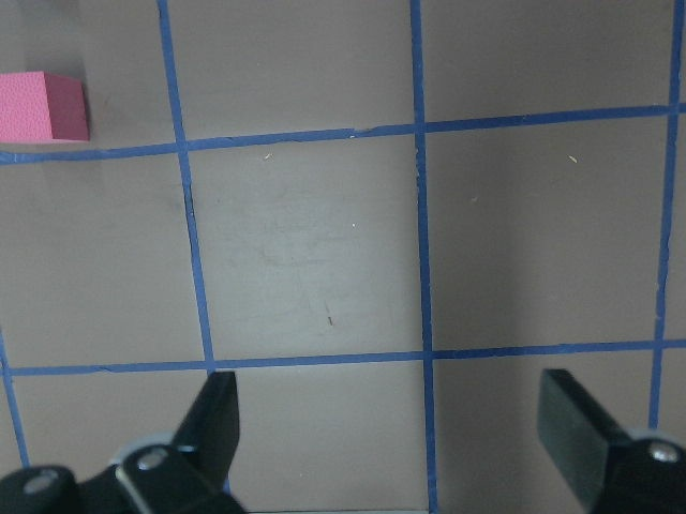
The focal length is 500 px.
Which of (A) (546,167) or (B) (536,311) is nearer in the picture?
(A) (546,167)

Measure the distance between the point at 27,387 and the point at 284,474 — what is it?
313 mm

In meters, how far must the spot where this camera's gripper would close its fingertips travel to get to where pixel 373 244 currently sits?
0.362

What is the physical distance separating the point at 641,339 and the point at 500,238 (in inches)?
7.38

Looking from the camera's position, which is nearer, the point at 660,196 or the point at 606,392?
the point at 660,196

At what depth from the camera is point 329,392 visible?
21.91 inches

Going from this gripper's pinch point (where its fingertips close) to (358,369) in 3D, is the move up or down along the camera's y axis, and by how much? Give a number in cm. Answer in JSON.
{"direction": "down", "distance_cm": 8.7}

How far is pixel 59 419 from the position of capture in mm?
582

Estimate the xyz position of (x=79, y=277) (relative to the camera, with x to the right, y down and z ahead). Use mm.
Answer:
(-295, 25, 543)

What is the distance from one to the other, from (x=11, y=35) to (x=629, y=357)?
710mm

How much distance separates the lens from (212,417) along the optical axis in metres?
0.118

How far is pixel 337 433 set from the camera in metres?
0.567

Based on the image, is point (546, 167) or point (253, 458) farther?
point (253, 458)

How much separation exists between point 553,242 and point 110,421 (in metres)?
0.530

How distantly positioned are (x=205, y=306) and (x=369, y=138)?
25.0cm

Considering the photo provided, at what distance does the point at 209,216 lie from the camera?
1.708ft

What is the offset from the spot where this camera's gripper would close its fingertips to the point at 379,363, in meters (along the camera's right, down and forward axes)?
(0.019, 0.079, 0.387)

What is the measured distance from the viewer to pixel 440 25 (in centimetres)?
46.9

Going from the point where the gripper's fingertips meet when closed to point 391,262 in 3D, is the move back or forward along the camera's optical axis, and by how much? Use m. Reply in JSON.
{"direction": "forward", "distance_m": 0.362}

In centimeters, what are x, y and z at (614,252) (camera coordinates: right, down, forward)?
(26.6, -0.3, 50.6)

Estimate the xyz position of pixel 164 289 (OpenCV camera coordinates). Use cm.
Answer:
(-20.2, 3.7, 54.1)

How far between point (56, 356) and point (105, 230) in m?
0.162

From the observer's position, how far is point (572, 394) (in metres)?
0.125

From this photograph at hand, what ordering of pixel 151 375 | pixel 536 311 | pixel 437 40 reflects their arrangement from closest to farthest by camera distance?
pixel 437 40
pixel 536 311
pixel 151 375

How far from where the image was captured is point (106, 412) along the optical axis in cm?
57.7

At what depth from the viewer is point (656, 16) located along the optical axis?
0.457 metres

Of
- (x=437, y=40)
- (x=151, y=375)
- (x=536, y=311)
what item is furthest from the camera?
(x=151, y=375)
